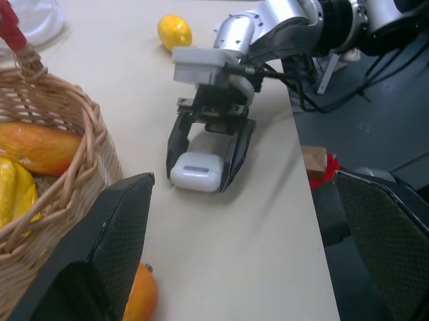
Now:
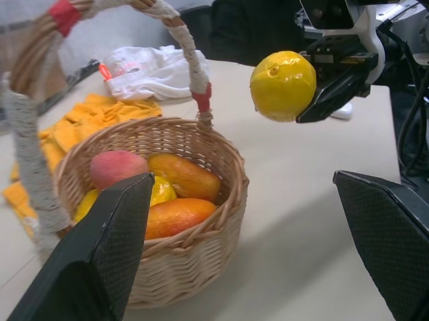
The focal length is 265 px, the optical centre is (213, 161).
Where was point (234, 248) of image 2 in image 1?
hidden
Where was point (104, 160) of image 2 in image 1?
out of view
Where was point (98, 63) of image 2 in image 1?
out of view
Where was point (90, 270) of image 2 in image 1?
on the gripper
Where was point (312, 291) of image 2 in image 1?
[216, 235]
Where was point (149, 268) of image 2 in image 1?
out of view
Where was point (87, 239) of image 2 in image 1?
on the gripper
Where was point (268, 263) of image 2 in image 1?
[164, 220]
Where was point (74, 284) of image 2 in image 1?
on the gripper
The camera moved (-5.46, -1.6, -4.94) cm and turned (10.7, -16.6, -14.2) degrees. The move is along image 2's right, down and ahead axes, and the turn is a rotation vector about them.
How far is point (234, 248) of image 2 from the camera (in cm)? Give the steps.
Match in image 1: hidden, so can't triangulate
Depth ~ 27.0 cm
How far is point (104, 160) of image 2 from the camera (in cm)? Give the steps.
Match in image 1: out of view, so can't triangulate
Depth ~ 29.2 cm
